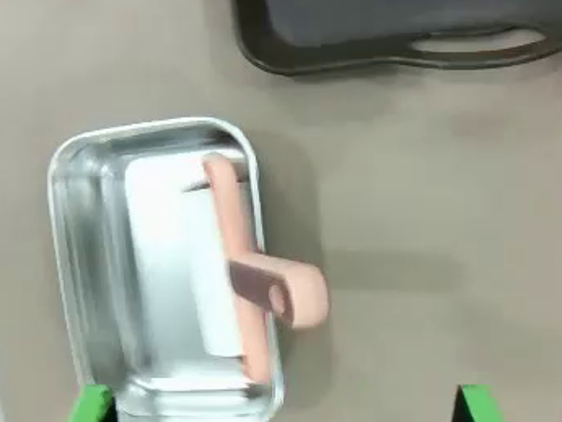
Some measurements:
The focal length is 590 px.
Input: Estimate the distance from the camera to the point at x=170, y=2. (Unit: centimetres) Roughly is fine. Just the number.
Output: 37
Input: Is the distance from the camera to the point at x=445, y=44 smaller than the distance from the camera to the point at x=21, y=281? True or false?
Output: true
Input: Depth estimate for the point at x=82, y=35, please. (Unit: centimetres) Roughly is fine. Just the number.
Output: 38
Input: How far from the camera would you say the point at x=351, y=23 is? (Unit: centimetres) Roughly is fine. Just the number.
Output: 35
Input: What's the length of the vector from the point at x=170, y=2 to the point at x=388, y=320? (Unit: centimetres) Roughly is fine. Just the number.
Output: 25
